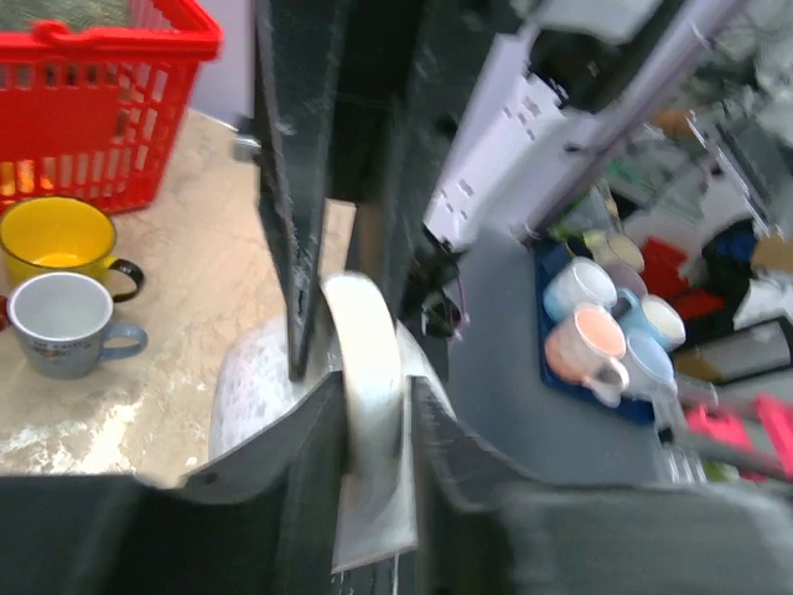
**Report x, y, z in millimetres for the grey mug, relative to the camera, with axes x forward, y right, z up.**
(417, -302, -8)

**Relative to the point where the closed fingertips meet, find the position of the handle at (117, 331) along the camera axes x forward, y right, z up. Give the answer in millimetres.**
(268, -242, -2)

